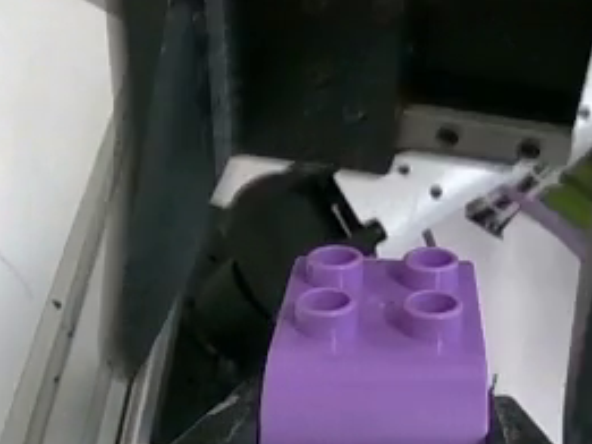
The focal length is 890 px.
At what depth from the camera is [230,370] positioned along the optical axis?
0.565 m

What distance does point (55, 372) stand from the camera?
52.2cm

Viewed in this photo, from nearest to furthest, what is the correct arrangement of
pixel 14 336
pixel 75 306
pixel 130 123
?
1. pixel 130 123
2. pixel 14 336
3. pixel 75 306

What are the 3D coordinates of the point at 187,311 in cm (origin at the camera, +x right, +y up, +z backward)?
(-6.8, -5.8, -57.8)

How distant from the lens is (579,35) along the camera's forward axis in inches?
7.78

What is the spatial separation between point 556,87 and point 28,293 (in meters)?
0.404

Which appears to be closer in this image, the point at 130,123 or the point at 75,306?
the point at 130,123

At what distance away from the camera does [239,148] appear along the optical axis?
0.226 m

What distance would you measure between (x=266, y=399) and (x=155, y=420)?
1.371ft

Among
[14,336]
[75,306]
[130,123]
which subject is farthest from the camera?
[75,306]

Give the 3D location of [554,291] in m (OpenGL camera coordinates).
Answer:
(0.258, -0.069, -0.866)

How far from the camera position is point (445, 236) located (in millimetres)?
808

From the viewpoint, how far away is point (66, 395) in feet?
1.712

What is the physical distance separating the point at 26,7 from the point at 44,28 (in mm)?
19

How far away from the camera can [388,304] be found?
141 millimetres

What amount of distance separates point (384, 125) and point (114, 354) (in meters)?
0.082

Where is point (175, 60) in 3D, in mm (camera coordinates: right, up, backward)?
(-23, 31, -180)

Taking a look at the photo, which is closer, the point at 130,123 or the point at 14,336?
the point at 130,123

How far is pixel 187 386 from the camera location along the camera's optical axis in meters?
0.542

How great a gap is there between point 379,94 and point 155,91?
0.188 ft

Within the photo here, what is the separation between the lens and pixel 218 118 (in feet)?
0.704

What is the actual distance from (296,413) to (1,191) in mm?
485
